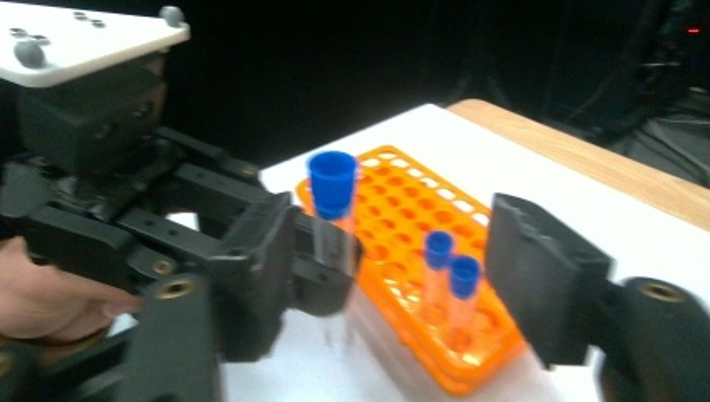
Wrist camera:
For the blue-capped tube at (329, 247) and the blue cap at (464, 263), which is farther from the camera?
Answer:
The blue cap, I'd say.
Depth to the orange rack at (411, 205), please. A rough figure will do.
Answer:
Roughly 13 inches from the viewpoint.
